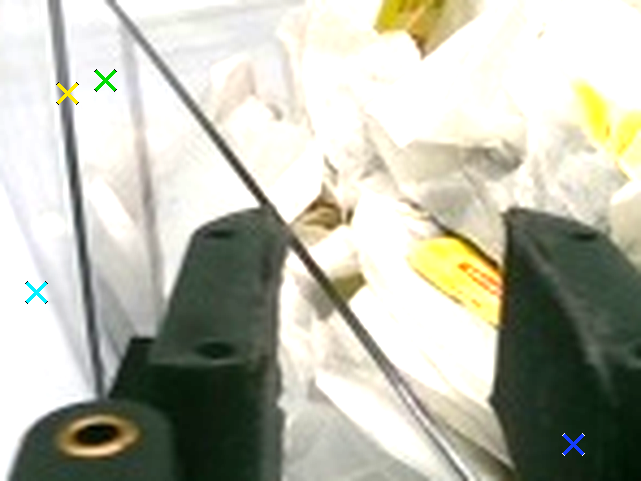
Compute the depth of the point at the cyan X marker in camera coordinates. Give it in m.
around 0.247 m
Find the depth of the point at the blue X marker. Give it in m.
around 0.080 m
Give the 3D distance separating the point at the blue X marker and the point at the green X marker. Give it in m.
around 0.093 m
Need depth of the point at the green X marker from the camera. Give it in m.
around 0.142 m
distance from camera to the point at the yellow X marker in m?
around 0.160 m
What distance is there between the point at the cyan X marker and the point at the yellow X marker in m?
around 0.100 m
